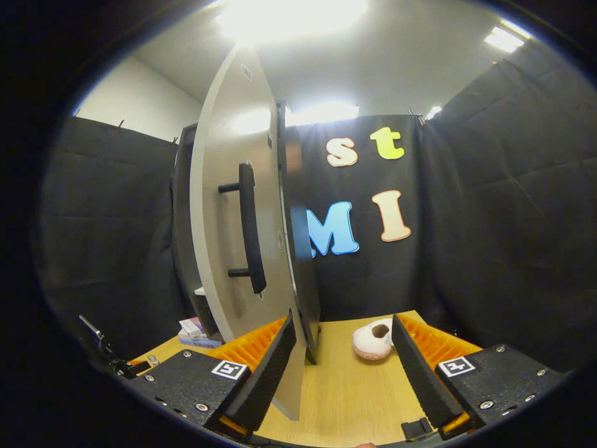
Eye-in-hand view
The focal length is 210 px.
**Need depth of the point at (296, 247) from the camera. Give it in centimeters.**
51.6 centimeters

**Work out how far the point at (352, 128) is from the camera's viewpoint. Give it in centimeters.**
113.3 centimeters

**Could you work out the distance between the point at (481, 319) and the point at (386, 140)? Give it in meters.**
1.230 meters

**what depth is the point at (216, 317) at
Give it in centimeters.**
17.5 centimeters

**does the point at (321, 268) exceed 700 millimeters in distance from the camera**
yes

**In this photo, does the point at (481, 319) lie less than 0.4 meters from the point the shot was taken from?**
no

